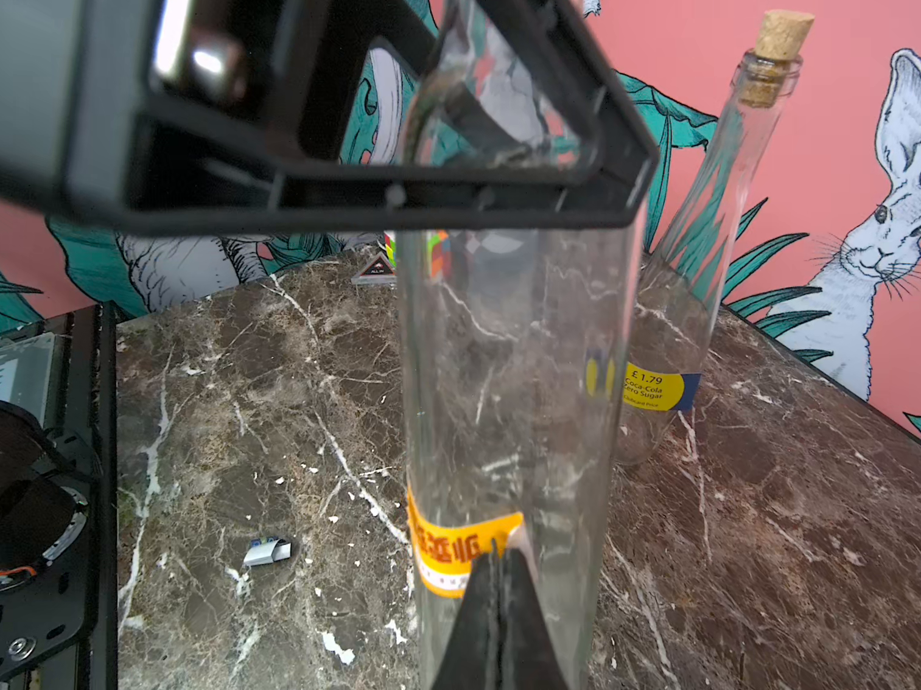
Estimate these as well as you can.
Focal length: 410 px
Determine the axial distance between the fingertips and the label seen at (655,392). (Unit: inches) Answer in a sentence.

The axial distance from the jaws to the label seen at (655,392) is 8.2 in.

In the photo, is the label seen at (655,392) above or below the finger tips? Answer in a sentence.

The label seen at (655,392) appears above the finger tips in the photo.

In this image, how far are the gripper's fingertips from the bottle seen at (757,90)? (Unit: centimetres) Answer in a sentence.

The Euclidean distance from the gripper fingertips to the bottle seen at (757,90) is 23.5 cm.

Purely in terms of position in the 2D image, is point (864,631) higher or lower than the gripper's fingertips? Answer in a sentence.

In the 2D image, point (864,631) appears lower than the gripper's fingertips.

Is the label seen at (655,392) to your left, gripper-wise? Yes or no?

no

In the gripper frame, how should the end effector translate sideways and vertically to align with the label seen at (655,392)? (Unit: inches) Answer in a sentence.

To line the gripper up with the label seen at (655,392) in its own frame, it should move 4.9 in to the right and 3.7 in down.

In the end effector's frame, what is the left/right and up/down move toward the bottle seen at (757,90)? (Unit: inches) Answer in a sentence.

To line the gripper up with the bottle seen at (757,90) in its own frame, it should move 5.1 in to the right and 3.9 in up.

